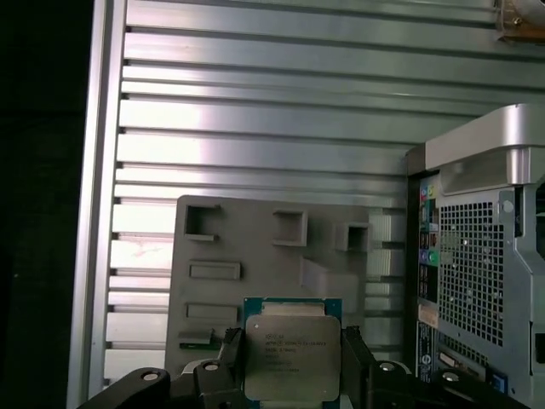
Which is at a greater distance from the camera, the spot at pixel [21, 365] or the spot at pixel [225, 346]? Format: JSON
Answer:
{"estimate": "spot at pixel [21, 365]"}
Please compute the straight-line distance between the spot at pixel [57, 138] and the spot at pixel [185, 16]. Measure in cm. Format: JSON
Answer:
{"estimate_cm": 102.7}
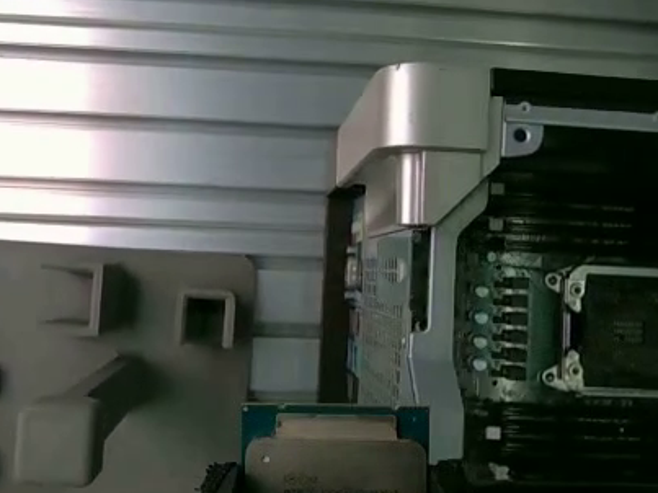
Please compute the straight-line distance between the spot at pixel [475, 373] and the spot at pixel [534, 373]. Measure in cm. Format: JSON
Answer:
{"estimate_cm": 3.6}
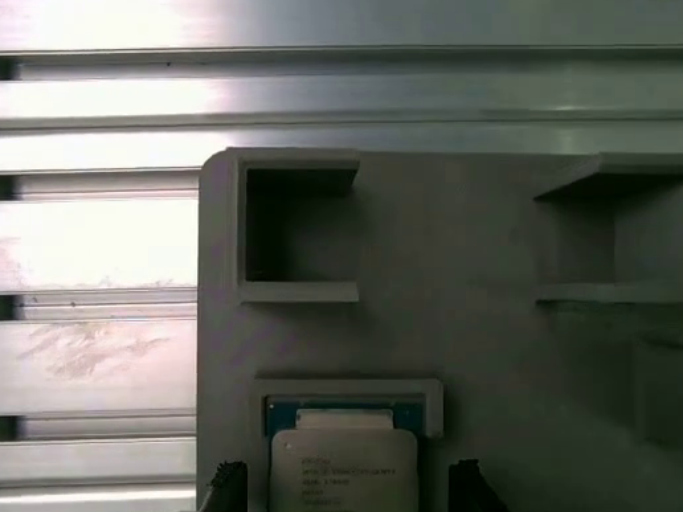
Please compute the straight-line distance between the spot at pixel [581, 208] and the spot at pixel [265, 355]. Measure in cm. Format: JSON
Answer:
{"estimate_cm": 11.3}
